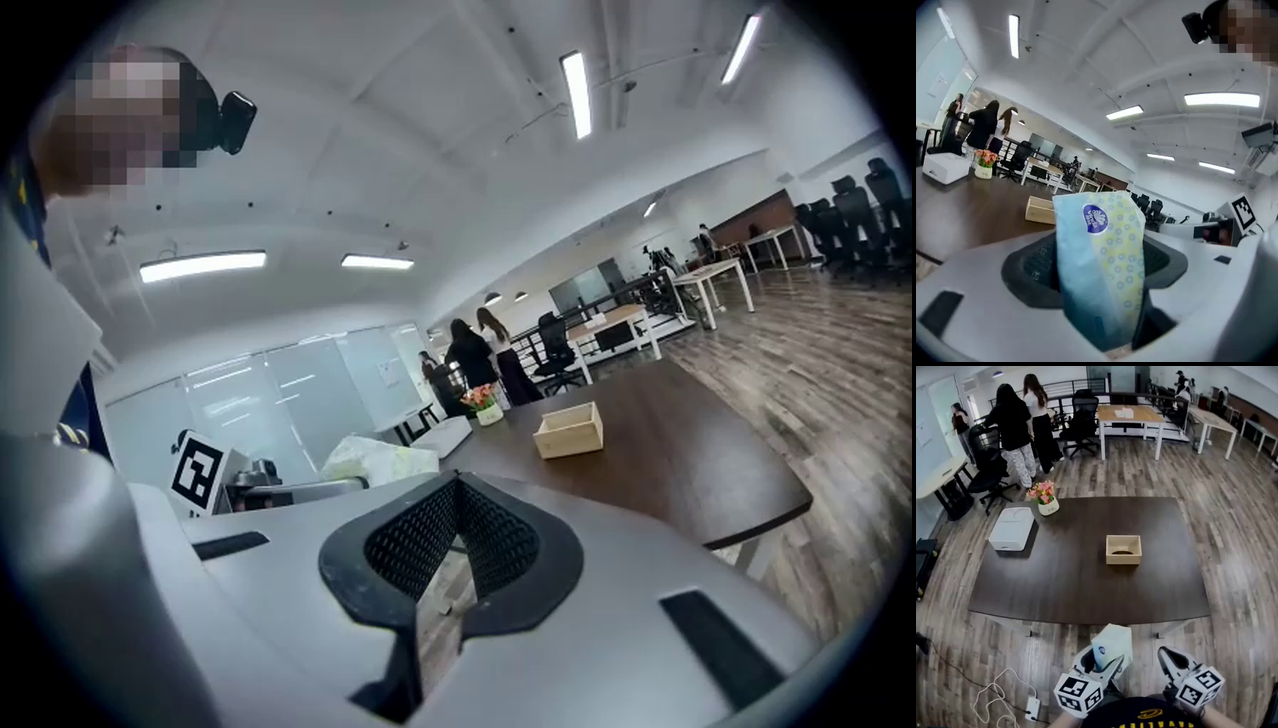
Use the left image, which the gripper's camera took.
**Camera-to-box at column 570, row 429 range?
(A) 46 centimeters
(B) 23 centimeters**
(A) 46 centimeters

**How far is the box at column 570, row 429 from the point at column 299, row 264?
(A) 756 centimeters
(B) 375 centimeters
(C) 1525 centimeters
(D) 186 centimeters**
(B) 375 centimeters

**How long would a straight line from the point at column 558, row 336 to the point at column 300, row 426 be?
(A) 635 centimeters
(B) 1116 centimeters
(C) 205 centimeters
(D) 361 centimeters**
(D) 361 centimeters

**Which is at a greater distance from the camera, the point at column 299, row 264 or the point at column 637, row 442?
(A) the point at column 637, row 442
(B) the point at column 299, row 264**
(B) the point at column 299, row 264

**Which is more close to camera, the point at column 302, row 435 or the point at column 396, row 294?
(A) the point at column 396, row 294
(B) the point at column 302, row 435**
(B) the point at column 302, row 435

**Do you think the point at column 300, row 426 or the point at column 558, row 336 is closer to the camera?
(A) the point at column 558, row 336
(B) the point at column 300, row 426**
(B) the point at column 300, row 426

